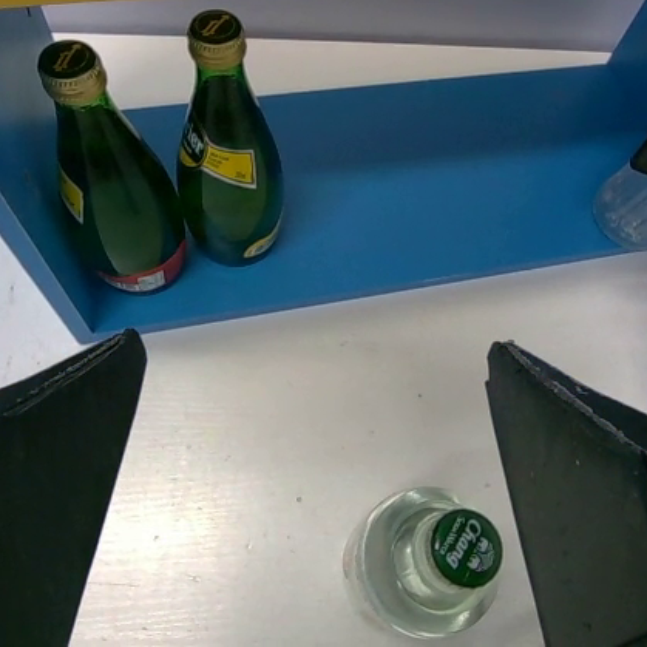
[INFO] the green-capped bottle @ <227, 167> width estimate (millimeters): 53
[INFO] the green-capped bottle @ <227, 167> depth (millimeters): 357
